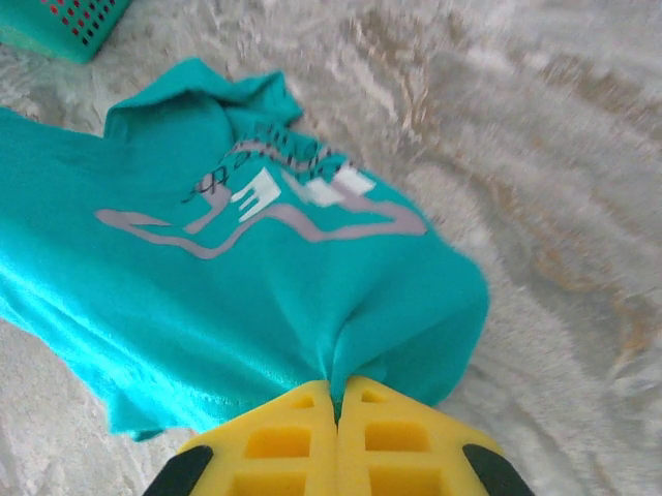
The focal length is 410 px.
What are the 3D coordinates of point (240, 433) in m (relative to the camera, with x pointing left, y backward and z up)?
(0.016, -0.068, -0.032)

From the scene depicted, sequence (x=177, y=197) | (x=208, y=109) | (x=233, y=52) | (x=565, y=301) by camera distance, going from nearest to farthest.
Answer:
(x=565, y=301) → (x=177, y=197) → (x=208, y=109) → (x=233, y=52)

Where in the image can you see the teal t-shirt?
(238, 258)

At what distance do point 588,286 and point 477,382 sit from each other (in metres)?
0.082

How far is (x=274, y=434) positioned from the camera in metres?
0.072

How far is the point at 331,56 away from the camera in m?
0.334

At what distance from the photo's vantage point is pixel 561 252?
0.234 meters

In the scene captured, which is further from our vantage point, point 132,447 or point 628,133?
point 132,447

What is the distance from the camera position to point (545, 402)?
213 millimetres

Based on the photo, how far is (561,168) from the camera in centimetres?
24.8

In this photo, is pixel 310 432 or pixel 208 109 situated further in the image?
pixel 208 109

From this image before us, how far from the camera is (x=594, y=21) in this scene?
10.71 inches

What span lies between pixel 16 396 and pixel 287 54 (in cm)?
36.2

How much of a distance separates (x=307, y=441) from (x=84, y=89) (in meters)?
0.484

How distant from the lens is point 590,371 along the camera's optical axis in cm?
21.1

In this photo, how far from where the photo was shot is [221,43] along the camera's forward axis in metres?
0.380

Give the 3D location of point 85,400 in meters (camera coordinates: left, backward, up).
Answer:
(0.186, -0.302, -0.115)

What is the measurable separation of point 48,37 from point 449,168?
40.3 centimetres
